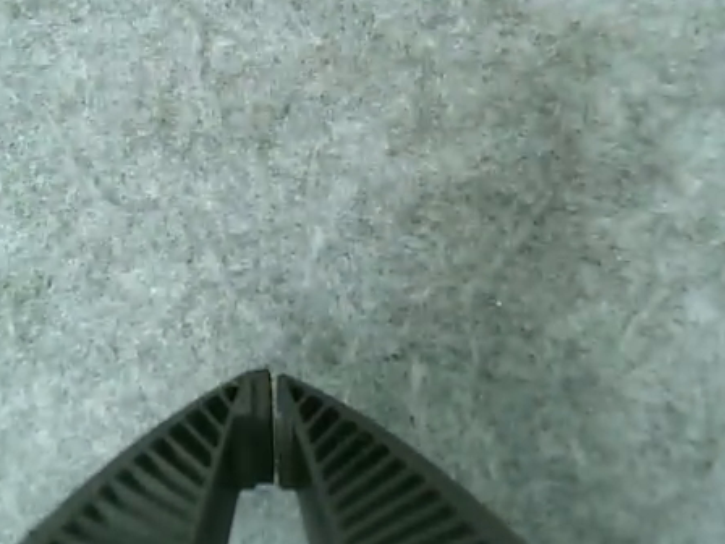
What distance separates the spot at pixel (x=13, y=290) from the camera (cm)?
16.4
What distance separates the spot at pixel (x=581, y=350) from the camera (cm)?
15.9
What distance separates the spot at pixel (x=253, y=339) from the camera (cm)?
16.0
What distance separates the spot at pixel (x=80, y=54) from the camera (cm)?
18.1
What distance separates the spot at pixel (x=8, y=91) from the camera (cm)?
17.9
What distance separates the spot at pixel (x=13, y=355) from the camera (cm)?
16.0
